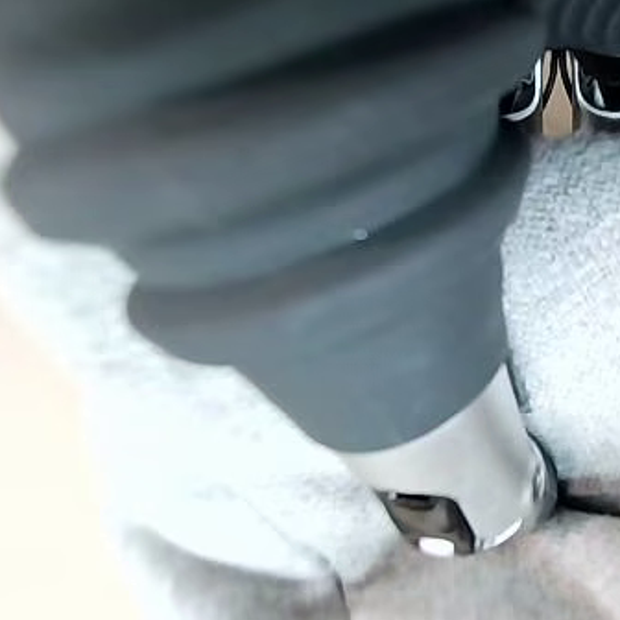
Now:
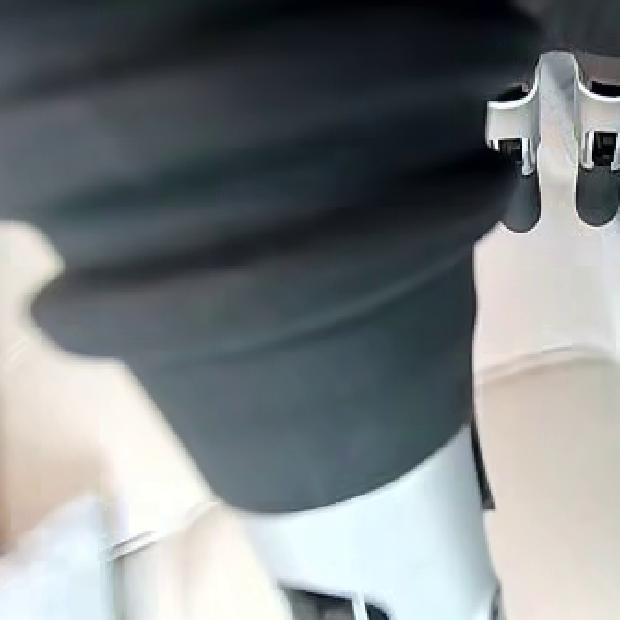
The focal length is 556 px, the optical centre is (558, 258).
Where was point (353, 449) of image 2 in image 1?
on the gripper
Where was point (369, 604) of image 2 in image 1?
moved
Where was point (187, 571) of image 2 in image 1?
out of view
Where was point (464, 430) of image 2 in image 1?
on the gripper
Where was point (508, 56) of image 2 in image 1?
on the gripper
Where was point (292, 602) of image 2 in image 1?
on the gripper
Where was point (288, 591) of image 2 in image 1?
on the gripper
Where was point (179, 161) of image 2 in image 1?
on the gripper
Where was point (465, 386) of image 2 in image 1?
on the gripper
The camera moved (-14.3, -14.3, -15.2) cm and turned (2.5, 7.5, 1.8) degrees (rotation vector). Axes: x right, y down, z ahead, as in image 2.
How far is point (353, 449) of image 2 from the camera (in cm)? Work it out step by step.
Same point in image 1: it moves with the camera, so can't triangulate
Depth by eye ≈ 6.7 cm
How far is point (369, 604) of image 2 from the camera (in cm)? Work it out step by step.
Same point in image 1: it moved, so can't triangulate
Depth by eye ≈ 7.2 cm
